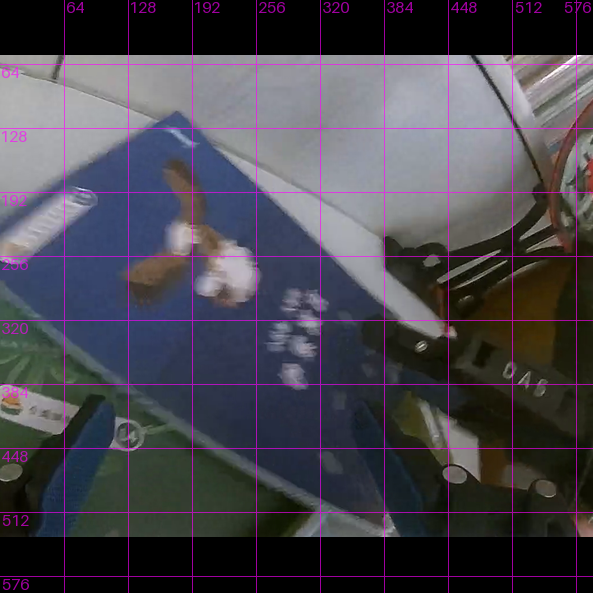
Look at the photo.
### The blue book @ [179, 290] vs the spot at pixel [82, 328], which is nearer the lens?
the spot at pixel [82, 328]

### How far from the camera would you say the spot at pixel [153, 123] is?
20.0 cm

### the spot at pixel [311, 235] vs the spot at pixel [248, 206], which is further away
the spot at pixel [311, 235]

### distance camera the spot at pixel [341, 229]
30.2 cm

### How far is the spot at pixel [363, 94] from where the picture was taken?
21.9 cm

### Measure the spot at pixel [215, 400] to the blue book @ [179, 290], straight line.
5.3 cm

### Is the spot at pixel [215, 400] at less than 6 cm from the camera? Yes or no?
no

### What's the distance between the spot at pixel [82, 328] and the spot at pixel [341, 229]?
23.2 cm

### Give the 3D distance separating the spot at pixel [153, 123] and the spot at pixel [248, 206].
8.6 cm

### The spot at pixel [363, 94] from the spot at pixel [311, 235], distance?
11.3 cm

